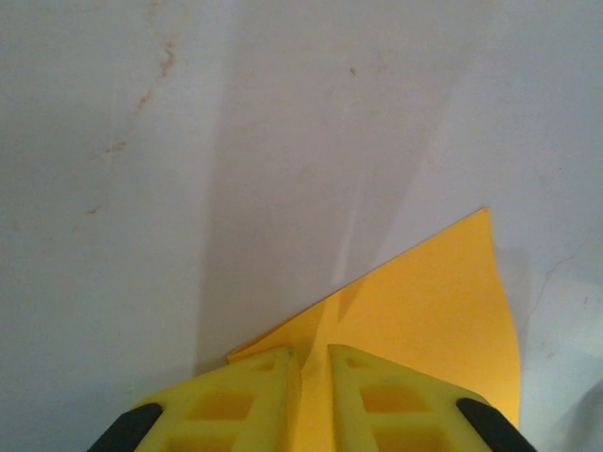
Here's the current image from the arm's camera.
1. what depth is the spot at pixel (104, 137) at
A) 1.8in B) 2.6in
B
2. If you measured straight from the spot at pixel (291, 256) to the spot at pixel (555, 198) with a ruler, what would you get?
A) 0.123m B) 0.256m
A
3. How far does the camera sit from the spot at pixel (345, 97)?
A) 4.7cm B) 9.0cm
B
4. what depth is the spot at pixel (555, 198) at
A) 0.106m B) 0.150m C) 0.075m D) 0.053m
B
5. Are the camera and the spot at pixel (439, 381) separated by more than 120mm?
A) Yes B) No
B
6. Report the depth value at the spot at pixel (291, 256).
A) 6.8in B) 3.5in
B
